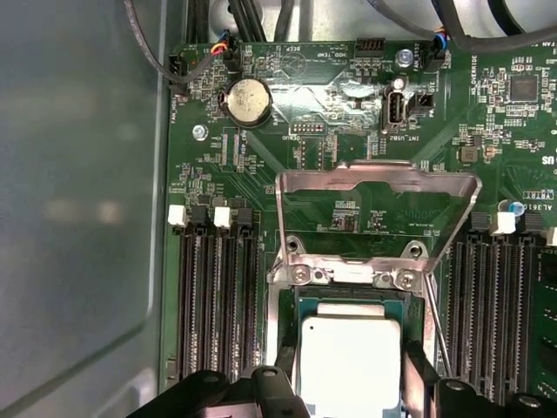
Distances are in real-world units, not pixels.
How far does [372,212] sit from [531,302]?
7.6cm

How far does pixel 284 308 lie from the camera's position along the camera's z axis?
160mm

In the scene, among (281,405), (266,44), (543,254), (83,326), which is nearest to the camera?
(281,405)

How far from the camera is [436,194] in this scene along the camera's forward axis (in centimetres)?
15.4

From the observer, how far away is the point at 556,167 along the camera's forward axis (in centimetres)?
14.9

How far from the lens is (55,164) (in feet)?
0.327

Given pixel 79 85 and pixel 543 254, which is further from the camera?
pixel 543 254

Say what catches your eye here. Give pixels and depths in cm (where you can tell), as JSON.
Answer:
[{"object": "green motherboard", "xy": [287, 97], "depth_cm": 16.1}, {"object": "cpu cover", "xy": [374, 177]}]

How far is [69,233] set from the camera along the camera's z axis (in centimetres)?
10.6

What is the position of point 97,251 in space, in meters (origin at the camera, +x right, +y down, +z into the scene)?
(-0.063, 0.013, 0.121)

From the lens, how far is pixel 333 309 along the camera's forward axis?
15.3 centimetres

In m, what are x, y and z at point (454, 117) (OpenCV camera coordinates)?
(0.080, -0.044, 0.154)

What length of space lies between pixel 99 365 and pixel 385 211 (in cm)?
13.1

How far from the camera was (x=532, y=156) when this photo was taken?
15.0 cm

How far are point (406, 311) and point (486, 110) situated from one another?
9.7 centimetres

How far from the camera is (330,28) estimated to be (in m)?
0.173

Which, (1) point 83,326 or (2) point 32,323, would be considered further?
(1) point 83,326

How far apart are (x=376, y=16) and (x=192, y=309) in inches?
6.69
